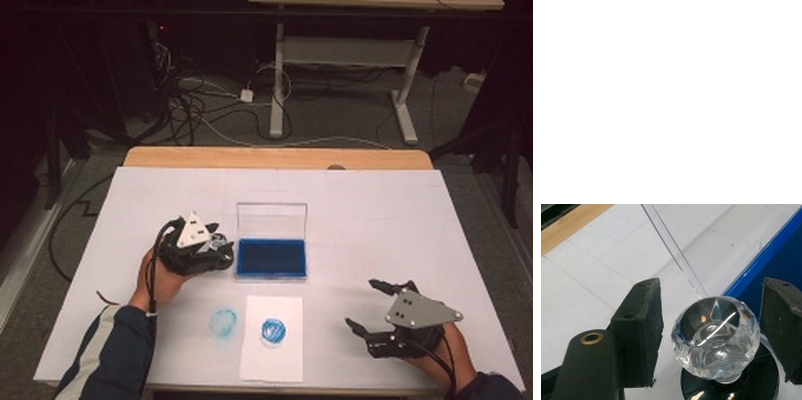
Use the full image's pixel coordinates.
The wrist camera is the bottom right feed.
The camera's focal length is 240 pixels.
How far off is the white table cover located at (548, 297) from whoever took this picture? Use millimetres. 243 millimetres
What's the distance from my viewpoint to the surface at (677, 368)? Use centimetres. 15.8 centimetres
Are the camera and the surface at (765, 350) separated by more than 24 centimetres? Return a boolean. false
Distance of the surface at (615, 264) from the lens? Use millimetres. 246 millimetres
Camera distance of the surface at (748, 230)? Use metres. 0.222 metres
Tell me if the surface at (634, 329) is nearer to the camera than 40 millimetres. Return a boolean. false
